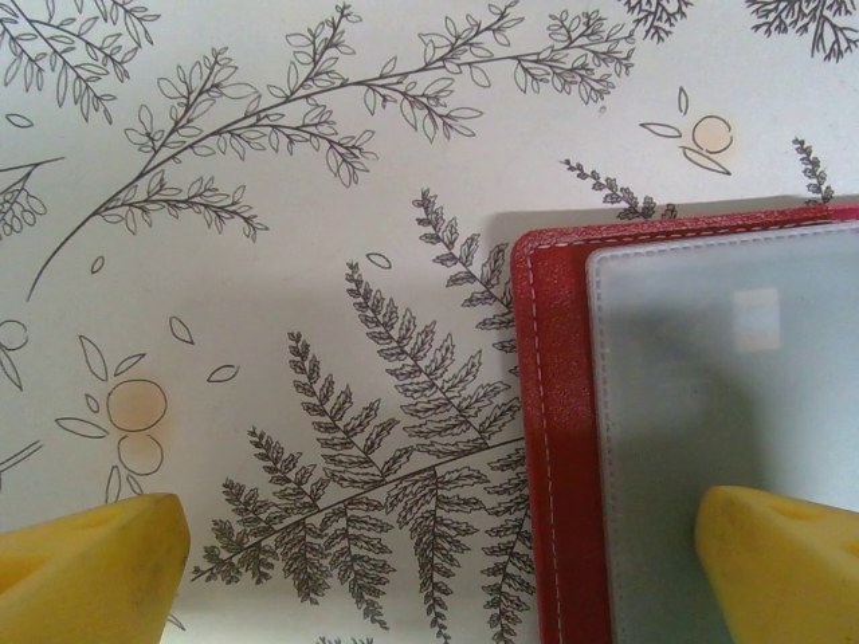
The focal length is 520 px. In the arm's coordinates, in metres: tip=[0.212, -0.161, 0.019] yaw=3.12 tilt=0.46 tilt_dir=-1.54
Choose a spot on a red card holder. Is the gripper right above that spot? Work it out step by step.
Red card holder: at (546, 264)
Spot straight below the gripper: (445, 496)
Offset right in the image ≈ 0.018 m
Offset up in the image ≈ 0.044 m
Image right, in the arm's axes = (cos(yaw), sin(yaw)) = (cos(3.12), sin(3.12)) = (-1.000, 0.022)
Image up, in the arm's axes = (-sin(yaw), cos(yaw)) = (-0.022, -1.000)
Move = offset right * image right + offset up * image up = 0.018 * (-1.000, 0.022) + 0.044 * (-0.022, -1.000) = (-0.019, -0.044) m
New position = tip + move = (0.212, -0.161) + (-0.019, -0.044) = (0.193, -0.205) m
Distance to move = sqrt((-0.019)^2 + (-0.044)^2) = 0.048 m
Lined up (within 0.02 m)? 0.048 >= 0.02, so no
